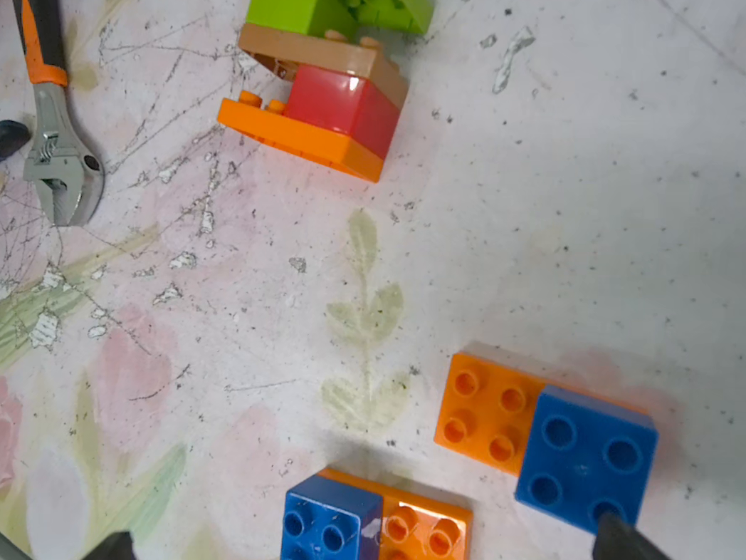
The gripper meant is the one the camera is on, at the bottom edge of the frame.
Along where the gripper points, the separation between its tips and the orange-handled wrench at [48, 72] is 237 millimeters.
